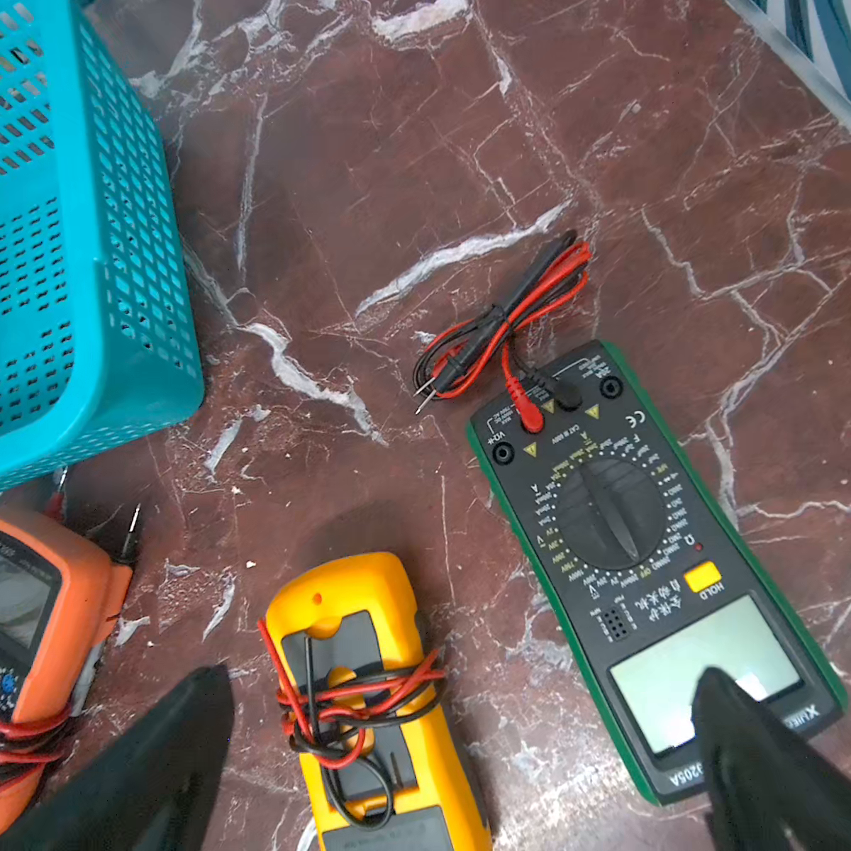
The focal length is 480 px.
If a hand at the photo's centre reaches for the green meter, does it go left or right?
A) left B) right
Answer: B
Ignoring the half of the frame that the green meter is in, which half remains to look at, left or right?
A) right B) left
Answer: B
